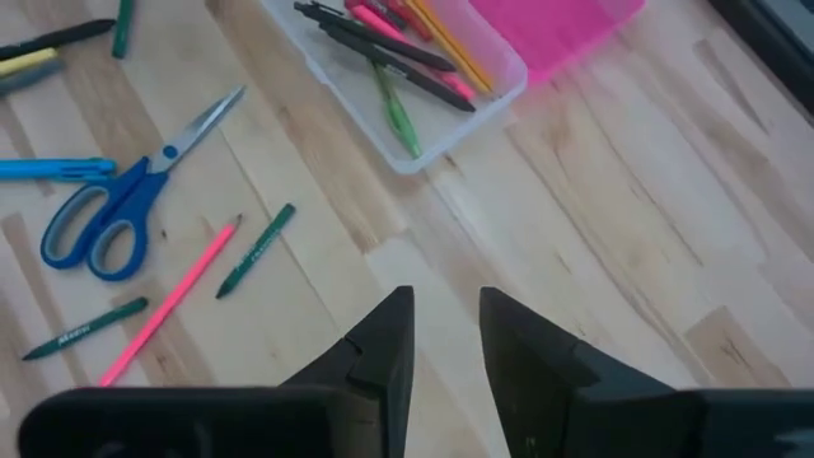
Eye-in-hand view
To keep the green pen at 270,234 in view, which half of the photo should you cover, the right or left? Answer in JSON.
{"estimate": "right"}
Were the wrist camera rolled upside down about its lens axis, would the green pen at 270,234 show up to the left or right of the pink pencil at 115,373? Answer in JSON.
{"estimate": "left"}
Suppose the image is mirrored so that its left and right trade places. Is the yellow pencil at 32,59 then on the right or left side? Answer in JSON.
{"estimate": "right"}
If detections are sorted by top-left-origin y in descending order, which comes first, the pink pencil at 115,373 or the green pen at 270,234? Answer in JSON.
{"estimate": "the pink pencil"}
Rejecting the object shown lower in the frame, which of the pink pencil at 115,373 or the green pen at 270,234 would be chosen? Answer in JSON.
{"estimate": "the green pen"}
